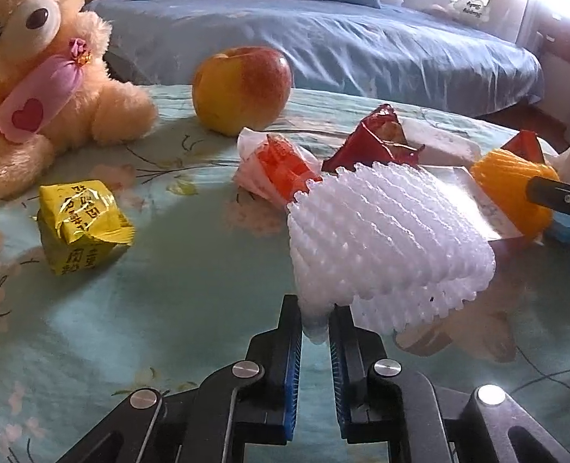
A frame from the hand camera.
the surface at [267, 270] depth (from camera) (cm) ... 19.2
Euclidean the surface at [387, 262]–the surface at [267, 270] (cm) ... 9.7
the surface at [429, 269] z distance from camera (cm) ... 10.9
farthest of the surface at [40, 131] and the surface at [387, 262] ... surface at [40, 131]
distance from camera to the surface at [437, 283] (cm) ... 11.5
